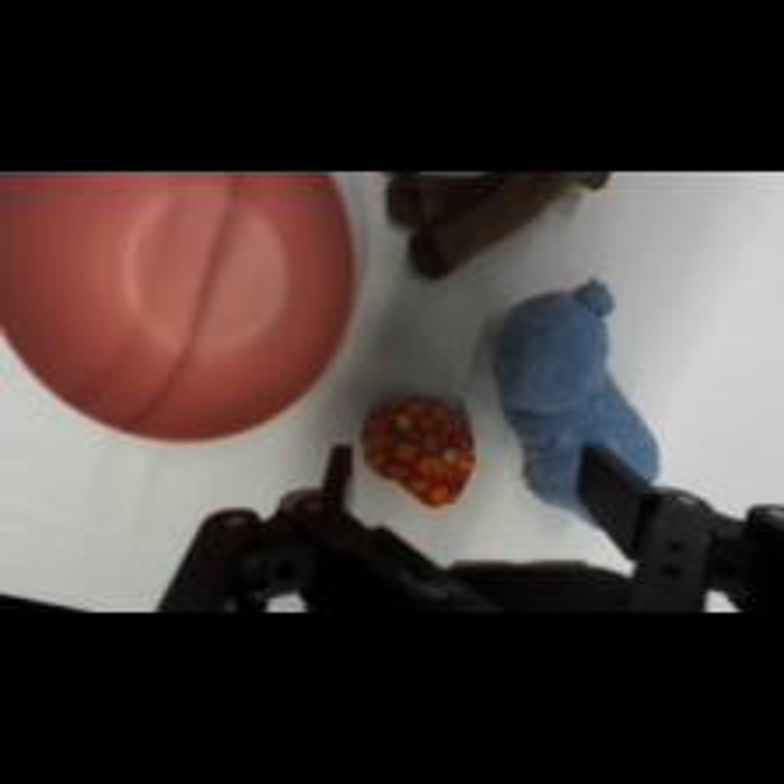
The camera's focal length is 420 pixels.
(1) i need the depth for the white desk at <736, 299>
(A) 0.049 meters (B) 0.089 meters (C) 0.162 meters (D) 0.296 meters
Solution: D
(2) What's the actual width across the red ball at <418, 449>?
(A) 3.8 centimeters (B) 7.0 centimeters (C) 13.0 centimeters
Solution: B
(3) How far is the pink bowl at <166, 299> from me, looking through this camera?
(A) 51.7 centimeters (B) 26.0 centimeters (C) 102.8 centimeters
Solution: B
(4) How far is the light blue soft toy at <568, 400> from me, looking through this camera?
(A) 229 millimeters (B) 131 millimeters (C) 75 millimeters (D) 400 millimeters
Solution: A
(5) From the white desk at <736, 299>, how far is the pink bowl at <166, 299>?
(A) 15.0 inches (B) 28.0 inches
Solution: A
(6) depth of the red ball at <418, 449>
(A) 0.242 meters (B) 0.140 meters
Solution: A
